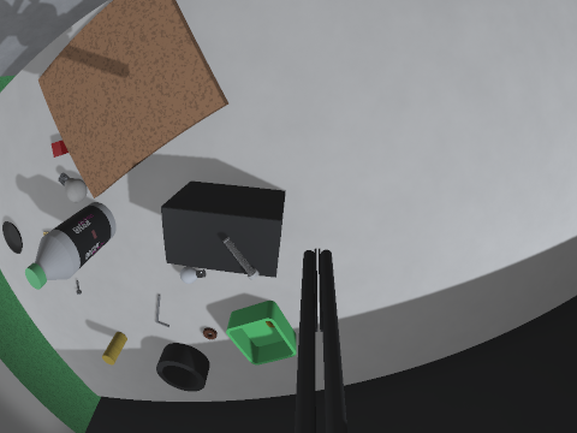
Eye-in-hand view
Input: Should the TCP slide left or right to align with the gear at pixel (209, 331)?
Output: left
Input: Should the TCP slide left or right to align with the box at pixel (128, 88)?
Output: left
Input: Should the TCP slide left or right to align with the tray at pixel (262, 336)?
Output: left
Input: Should the TCP slide left or right to align with the bolt at pixel (242, 260)?
Output: left
Input: Should the TCP slide left or right to align with the bulb at pixel (191, 274)?
Output: left
